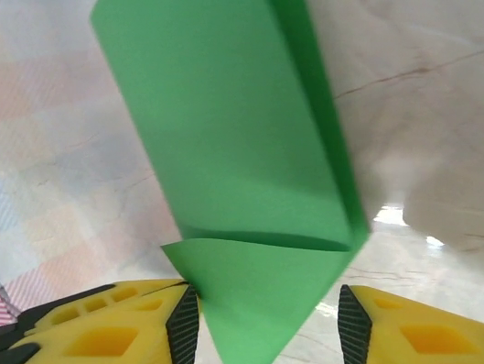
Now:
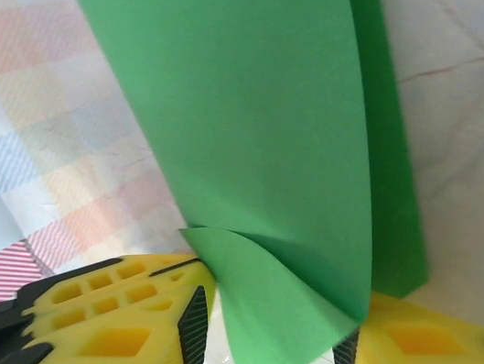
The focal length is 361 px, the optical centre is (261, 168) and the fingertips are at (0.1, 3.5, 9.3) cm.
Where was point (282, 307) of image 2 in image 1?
[266, 285]
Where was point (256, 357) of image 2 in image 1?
[245, 344]
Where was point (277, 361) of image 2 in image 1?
[270, 334]
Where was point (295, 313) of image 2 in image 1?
[282, 279]
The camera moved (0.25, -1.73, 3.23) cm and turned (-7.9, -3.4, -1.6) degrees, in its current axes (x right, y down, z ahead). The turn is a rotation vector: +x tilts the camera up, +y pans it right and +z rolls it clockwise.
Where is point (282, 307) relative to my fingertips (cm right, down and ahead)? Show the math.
Match in image 1: (266, 285)
Lens distortion: small
Without the rotation = (266, 285) rotated by (7.9, 3.4, 1.6) degrees = (284, 233)
Parallax in y = 233 − 307 = -74 px
Pixels from centre = 233 − 168 = 65 px
Depth = (focal length × move down − pixels from centre × move ahead) / parallax = (361 × (-1.73) − 65 × 3.23) / (-74) = (-624.53 − 209.95) / (-74) = -834.48 / (-74) = 11.3 cm
Right of the camera = (x − centre x) × depth / focal length = (282 − 261) × 11.3 / 361 = 0.7 cm
Down from the camera = (y − centre y) × depth / focal length = (307 − 168) × 11.3 / 361 = 4.4 cm
From the fingertips = (right, down, depth) − fingertips = (0.7, 4.4, 11.3) − (0.1, 3.5, 9.3) = (0.6, 0.9, 2.0) cm
Is that point where the fingertips would close? maybe
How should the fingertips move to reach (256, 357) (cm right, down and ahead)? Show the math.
Match in image 1: (245, 344)
Lens distortion: small
Without the rotation = (245, 344) rotated by (7.9, 3.4, 1.6) degrees = (263, 286)
Parallax in y = 286 − 357 = -71 px
Pixels from centre = 286 − 168 = 118 px
Depth = (focal length × move down − pixels from centre × move ahead) / parallax = (361 × (-1.73) − 118 × 3.23) / (-71) = (-624.53 − 381.14) / (-71) = -1005.67 / (-71) = 14.2 cm
Right of the camera = (x − centre x) × depth / focal length = (256 − 261) × 14.2 / 361 = -0.2 cm
Down from the camera = (y − centre y) × depth / focal length = (357 − 168) × 14.2 / 361 = 7.4 cm
From the fingertips = (right, down, depth) − fingertips = (-0.2, 7.4, 14.2) − (0.1, 3.5, 9.3) = (-0.3, 3.9, 4.9) cm
Is that point where the fingertips would close? no
